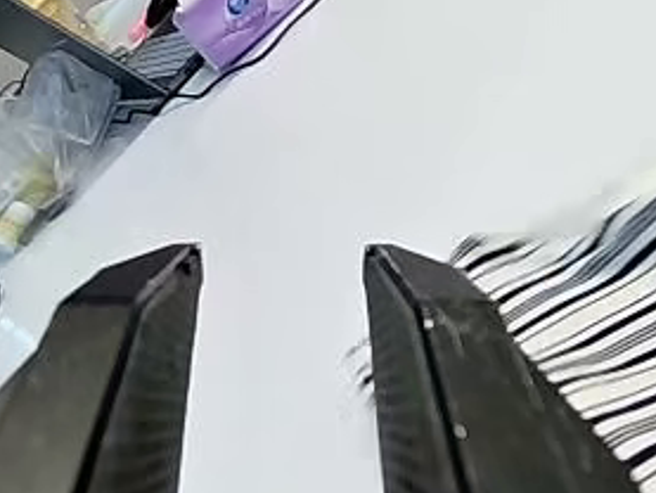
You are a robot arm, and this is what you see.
Q: Camera-to-point at (455,356) range? Round it.
A: around 3 inches
Q: Identify the one closer to the camera: the point at (126,394) or the point at (256,13).
A: the point at (126,394)
Q: Range to the point at (543,245)? Round it.
A: around 11 inches
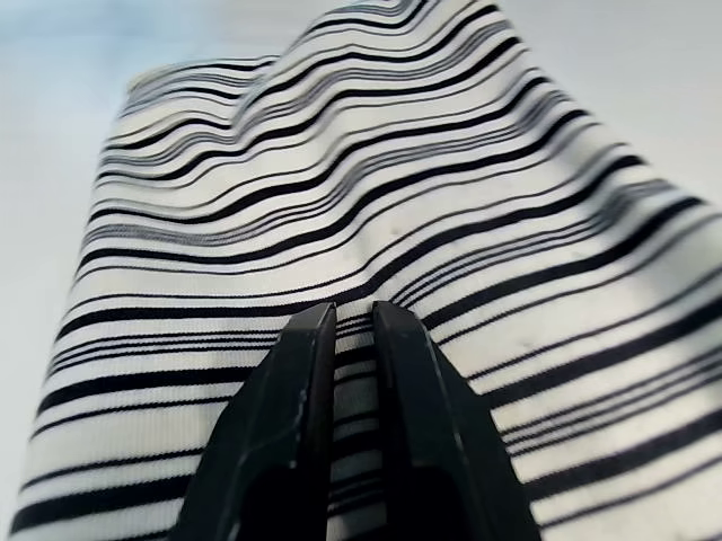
Q: Camera-to-point at (247,170) range? Round it.
A: around 5 inches
Q: Identify the one closer to the camera: the point at (280,277) or the point at (621,352).
A: the point at (621,352)
Q: Range to the point at (651,299)? Round it.
A: around 3 inches
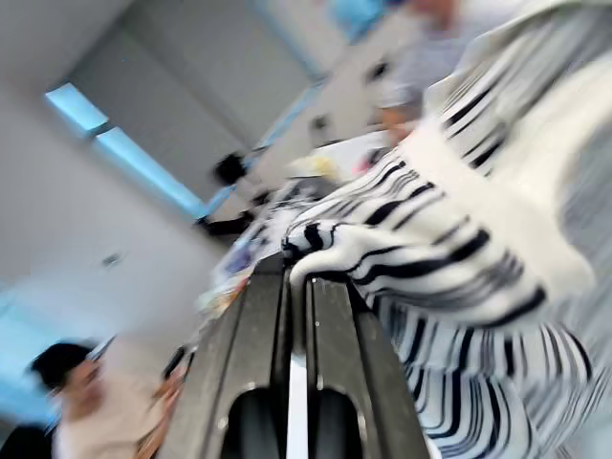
Q: Camera-to-point at (456,340) range? Round it.
A: around 4 inches
Q: Identify the one closer to the camera: the point at (586,148) or the point at (340,269).
A: the point at (340,269)
Q: Range to the point at (530,114)? Round it.
A: around 5 inches
